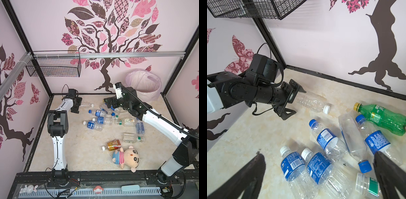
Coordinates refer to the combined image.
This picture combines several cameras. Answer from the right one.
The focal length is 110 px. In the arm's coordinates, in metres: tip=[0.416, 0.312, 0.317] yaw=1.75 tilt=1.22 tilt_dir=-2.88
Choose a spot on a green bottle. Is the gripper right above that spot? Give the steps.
Green bottle: pixel (387, 118)
Where the gripper would land: (342, 189)
Gap right in the picture ≈ 0.162 m
Gap up in the picture ≈ 0.149 m
Picture right, in the arm's axes = (cos(yaw), sin(yaw)) = (cos(1.75), sin(1.75)) = (-0.178, 0.984)
Picture up, in the arm's axes = (-sin(yaw), cos(yaw)) = (-0.984, -0.178)
Move = gap right · picture right + gap up · picture up = 0.162 · (-0.178, 0.984) + 0.149 · (-0.984, -0.178) = (-0.175, 0.133) m
New position = tip + move = (0.416, 0.312) + (-0.175, 0.133) = (0.241, 0.445) m
Length of the move = √((-0.175)² + 0.133²) = 0.220 m
Lined up (within 0.02 m)? 0.220 ≥ 0.02, so no
